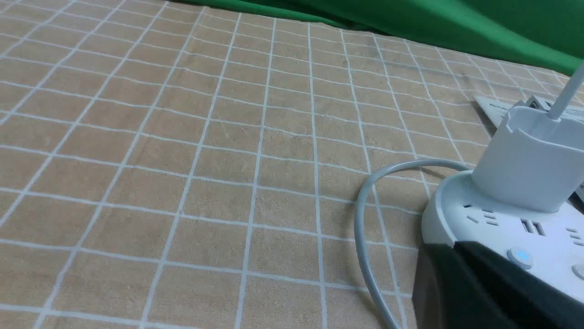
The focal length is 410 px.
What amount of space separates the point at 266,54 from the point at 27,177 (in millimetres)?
339

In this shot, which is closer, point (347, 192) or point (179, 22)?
point (347, 192)

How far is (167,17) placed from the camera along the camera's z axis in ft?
2.048

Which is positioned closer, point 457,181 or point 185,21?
point 457,181

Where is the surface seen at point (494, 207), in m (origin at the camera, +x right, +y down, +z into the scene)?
(0.152, 0.029, 0.314)

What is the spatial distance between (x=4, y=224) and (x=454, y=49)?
634 mm

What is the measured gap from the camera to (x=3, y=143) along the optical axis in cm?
35.1

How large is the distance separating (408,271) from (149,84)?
1.113 ft

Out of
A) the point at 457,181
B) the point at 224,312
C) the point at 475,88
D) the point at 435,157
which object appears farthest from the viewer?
the point at 475,88

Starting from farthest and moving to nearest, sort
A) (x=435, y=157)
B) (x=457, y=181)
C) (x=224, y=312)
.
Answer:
(x=435, y=157)
(x=457, y=181)
(x=224, y=312)

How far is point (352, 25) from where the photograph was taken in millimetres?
681

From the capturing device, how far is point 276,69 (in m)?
0.534

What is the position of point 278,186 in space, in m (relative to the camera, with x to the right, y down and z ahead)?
(-0.014, 0.015, 0.353)

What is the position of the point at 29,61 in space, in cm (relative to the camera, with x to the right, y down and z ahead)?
(-29.7, -12.1, 46.5)

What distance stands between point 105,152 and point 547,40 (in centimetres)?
64.9

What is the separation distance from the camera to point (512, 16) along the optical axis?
2.052ft

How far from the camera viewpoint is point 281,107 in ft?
1.510

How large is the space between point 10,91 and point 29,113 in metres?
0.050

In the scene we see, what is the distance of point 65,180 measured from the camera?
1.068 feet

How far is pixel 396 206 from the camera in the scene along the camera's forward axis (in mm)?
347

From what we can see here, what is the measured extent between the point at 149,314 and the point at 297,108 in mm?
280

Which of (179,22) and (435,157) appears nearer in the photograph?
(435,157)

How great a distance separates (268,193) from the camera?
0.345 metres
